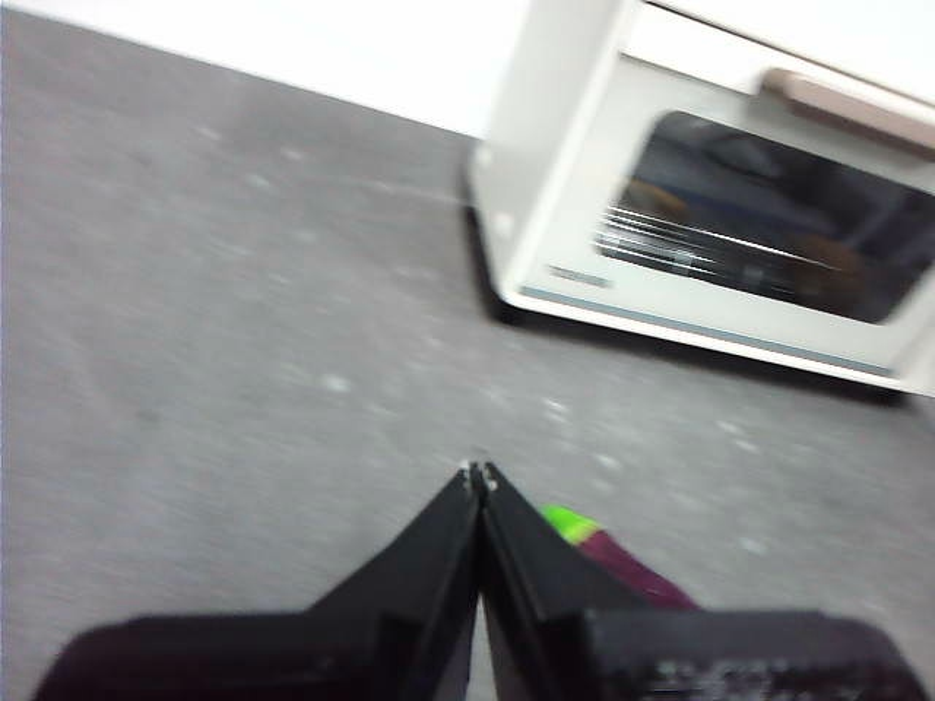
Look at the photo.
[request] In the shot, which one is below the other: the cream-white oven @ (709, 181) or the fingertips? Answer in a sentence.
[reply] In the shot, the fingertips are below the cream-white oven @ (709, 181).
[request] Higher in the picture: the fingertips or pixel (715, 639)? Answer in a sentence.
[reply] In the picture, the fingertips appear higher than pixel (715, 639).
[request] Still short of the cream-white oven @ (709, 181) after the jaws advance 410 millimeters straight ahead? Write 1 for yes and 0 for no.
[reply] 0
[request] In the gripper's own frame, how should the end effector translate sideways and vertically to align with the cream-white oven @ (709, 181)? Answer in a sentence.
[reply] In the end effector's frame, pointing the fingers straight at the cream-white oven @ (709, 181) calls for a shift of 12.6 centimeters to the right and 3.0 centimeters up.
